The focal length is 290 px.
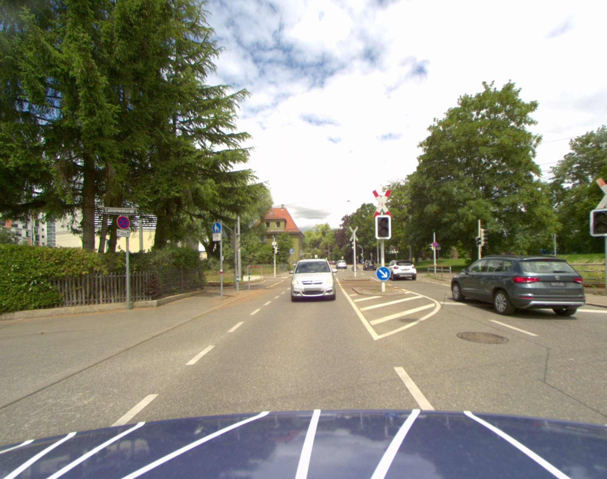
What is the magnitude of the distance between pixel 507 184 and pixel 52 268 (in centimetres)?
2973

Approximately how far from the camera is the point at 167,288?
11074 millimetres

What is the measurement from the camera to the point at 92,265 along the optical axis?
9217mm

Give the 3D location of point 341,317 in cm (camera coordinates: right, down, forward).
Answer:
(108, 219, 796)

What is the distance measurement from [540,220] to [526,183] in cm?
347

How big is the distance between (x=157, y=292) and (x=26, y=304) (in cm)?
330

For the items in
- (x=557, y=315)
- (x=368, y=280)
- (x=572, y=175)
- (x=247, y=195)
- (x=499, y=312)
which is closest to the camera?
(x=557, y=315)

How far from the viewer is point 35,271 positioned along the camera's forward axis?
28.7 ft

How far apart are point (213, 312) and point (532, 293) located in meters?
8.95

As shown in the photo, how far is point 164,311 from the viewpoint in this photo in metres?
9.78

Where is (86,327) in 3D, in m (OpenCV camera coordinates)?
(-5.76, 2.36, 7.95)

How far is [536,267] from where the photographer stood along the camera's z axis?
21.5 ft

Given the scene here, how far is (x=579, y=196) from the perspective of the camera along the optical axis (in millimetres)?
47738

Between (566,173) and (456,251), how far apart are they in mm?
22902

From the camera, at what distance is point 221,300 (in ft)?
40.6

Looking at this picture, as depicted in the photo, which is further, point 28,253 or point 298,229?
point 298,229

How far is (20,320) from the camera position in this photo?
28.2 feet

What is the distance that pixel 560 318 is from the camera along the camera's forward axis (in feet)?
24.1

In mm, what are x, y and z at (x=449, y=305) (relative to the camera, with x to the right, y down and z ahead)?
(5084, 2282, 9754)

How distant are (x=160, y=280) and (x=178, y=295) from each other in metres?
1.39

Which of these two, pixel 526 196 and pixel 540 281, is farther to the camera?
pixel 526 196

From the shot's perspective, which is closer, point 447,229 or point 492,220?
point 492,220

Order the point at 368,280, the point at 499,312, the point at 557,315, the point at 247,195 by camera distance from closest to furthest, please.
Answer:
the point at 557,315 → the point at 499,312 → the point at 247,195 → the point at 368,280
